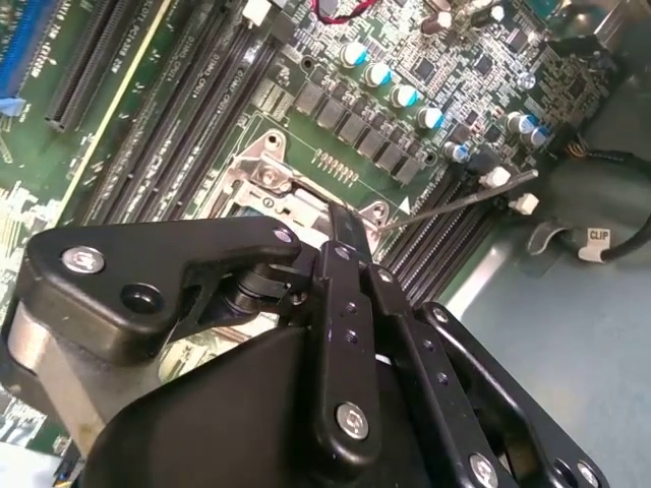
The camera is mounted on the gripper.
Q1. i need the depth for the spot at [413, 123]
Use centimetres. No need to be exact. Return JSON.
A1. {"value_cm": 17}

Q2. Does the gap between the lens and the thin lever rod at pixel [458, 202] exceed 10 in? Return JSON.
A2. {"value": false}

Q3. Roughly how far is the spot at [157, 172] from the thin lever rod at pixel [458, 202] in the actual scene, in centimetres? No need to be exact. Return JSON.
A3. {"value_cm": 13}

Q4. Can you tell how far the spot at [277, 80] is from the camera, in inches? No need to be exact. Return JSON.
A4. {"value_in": 6}

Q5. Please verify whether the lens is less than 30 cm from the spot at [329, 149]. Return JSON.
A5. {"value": true}

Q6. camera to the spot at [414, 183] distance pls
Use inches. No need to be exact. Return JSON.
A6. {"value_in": 7}

